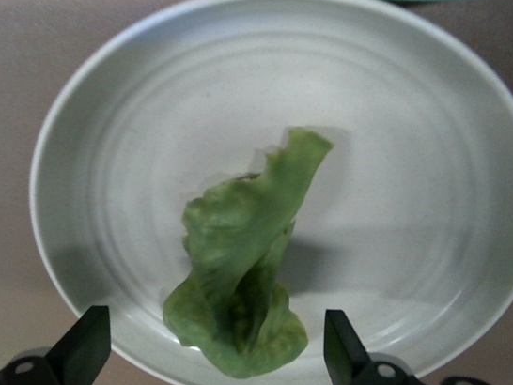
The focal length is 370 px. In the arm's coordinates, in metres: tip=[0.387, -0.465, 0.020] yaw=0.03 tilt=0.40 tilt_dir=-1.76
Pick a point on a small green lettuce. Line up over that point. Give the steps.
Small green lettuce: pixel (228, 311)
Spot straight below the gripper: (217, 326)
Error right in the picture: about 0.007 m
Error up in the picture: about 0.017 m
Picture right, in the arm's axes = (cos(yaw), sin(yaw)) = (cos(0.03), sin(0.03)) = (1.000, 0.030)
Picture up, in the arm's axes = (-sin(yaw), cos(yaw)) = (-0.030, 1.000)
Move = error right * picture right + error up * picture up = 0.007 * (1.000, 0.030) + 0.017 * (-0.030, 1.000) = (0.006, 0.017) m
Target = tip + move = (0.387, -0.465) + (0.006, 0.017) = (0.393, -0.448) m
Distance to move = sqrt(0.006^2 + 0.017^2) = 0.018 m
Already lined up (within 0.02 m)? 0.018 < 0.02, so yes
